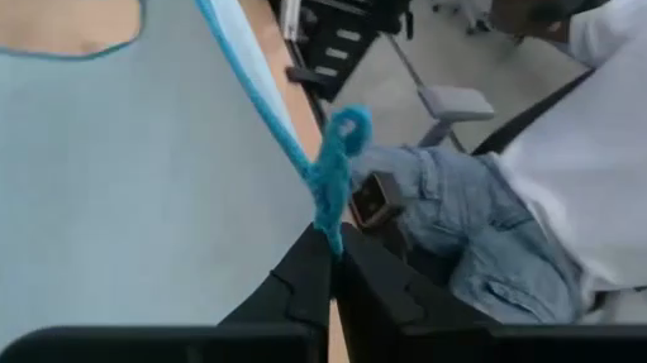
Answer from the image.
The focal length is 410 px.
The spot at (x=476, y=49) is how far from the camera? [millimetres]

3207mm

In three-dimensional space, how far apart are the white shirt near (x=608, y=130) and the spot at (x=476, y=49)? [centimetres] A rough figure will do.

261cm

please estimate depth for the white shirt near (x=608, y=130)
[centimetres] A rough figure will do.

84cm

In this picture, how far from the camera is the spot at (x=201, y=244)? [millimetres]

326mm

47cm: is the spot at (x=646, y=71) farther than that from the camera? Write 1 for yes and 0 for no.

1

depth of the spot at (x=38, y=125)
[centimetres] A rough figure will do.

32cm

